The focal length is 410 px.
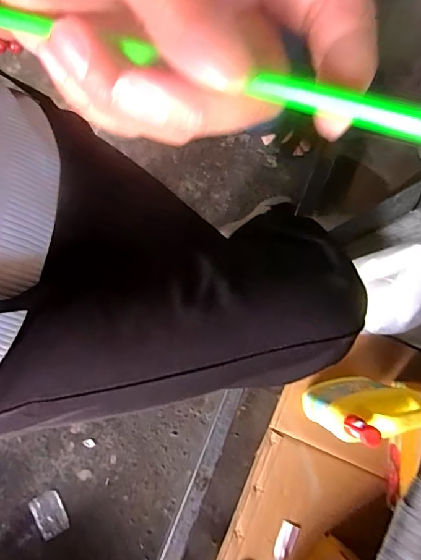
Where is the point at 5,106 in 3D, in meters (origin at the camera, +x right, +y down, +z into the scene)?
(-0.172, -0.146, 0.326)

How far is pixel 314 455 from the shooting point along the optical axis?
0.847 m

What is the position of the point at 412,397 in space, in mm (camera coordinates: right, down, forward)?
(318, 186, 693)

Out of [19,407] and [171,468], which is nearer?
[19,407]

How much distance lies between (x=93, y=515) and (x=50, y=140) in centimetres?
88.9

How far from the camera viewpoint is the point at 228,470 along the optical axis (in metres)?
0.944

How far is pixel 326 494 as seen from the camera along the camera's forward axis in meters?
0.847

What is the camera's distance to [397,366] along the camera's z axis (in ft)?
2.900

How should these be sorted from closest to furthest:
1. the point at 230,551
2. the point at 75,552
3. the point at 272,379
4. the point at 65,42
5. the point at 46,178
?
the point at 65,42, the point at 46,178, the point at 272,379, the point at 230,551, the point at 75,552

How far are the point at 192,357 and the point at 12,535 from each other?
0.847 metres

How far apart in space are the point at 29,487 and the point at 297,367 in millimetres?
798

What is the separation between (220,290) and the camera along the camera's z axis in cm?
36.2

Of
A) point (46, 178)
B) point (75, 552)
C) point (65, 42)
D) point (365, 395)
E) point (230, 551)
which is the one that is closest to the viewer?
point (65, 42)

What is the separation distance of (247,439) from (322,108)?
0.955 meters

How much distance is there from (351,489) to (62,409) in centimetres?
70.7

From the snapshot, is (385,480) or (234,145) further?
(234,145)

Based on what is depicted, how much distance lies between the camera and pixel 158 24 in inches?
4.08

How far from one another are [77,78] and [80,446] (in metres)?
0.948

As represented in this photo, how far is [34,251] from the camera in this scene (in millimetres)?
328

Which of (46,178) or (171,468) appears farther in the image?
(171,468)

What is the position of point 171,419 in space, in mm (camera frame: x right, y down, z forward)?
(-93, 325, 965)

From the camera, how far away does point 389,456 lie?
847mm

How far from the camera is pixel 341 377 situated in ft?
2.780
